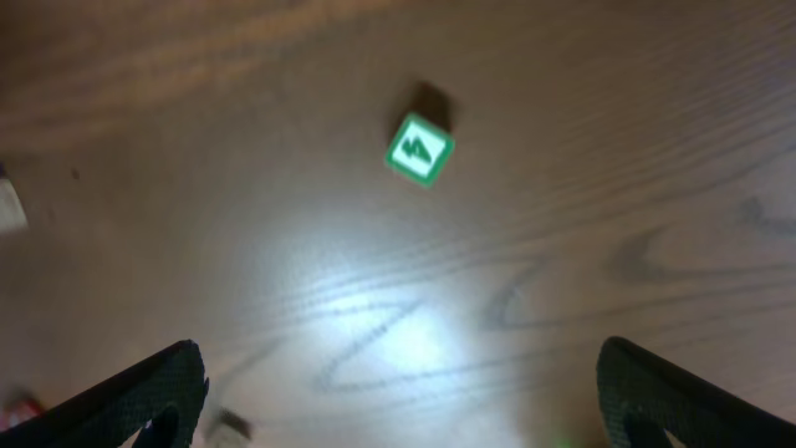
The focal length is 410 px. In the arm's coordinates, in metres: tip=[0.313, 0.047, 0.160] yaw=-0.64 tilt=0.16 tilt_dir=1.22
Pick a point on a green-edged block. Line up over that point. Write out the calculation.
Green-edged block: at (421, 148)
Spot straight below the gripper: (408, 203)
Offset right in the image ≈ 0.006 m
Offset up in the image ≈ 0.038 m
Image right, in the arm's axes = (cos(yaw), sin(yaw)) = (cos(-0.64), sin(-0.64)) = (0.802, -0.597)
Image up, in the arm's axes = (-sin(yaw), cos(yaw)) = (0.597, 0.802)
Move = offset right × image right + offset up × image up = 0.006 × (0.802, -0.597) + 0.038 × (0.597, 0.802) = (0.027, 0.027) m
Target = tip + move = (0.313, 0.047) + (0.027, 0.027) = (0.340, 0.074) m
Distance to move = √(0.027² + 0.027²) = 0.038 m
Lined up before the move (within 0.02 m)? 0.038 ≥ 0.02, so no
